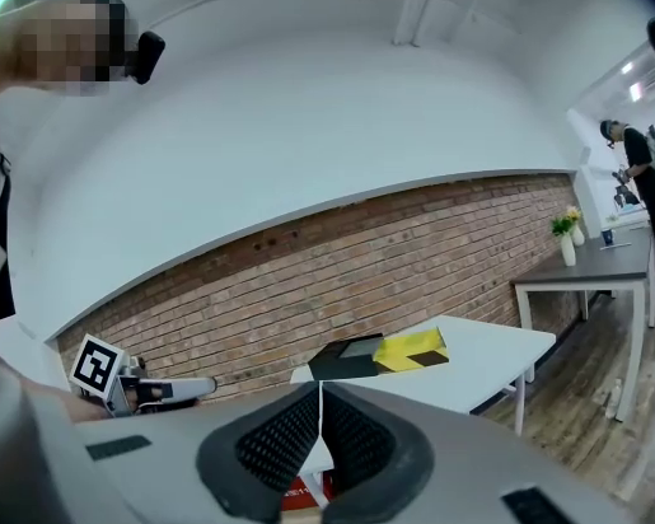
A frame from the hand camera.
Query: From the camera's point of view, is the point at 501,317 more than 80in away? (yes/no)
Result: no
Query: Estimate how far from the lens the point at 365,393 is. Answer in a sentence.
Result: The depth of the point at 365,393 is 3.2in.
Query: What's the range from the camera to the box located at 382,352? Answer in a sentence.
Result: From where the picture was taken, the box located at 382,352 is about 26.6in away.
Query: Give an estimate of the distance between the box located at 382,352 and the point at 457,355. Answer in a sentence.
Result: The Euclidean distance from the box located at 382,352 to the point at 457,355 measures 11.2in.
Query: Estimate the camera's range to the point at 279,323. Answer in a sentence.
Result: Relative to the camera, the point at 279,323 sits at a depth of 33.3in.
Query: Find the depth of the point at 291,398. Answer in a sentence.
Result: The point at 291,398 sits 3.1in from the camera.
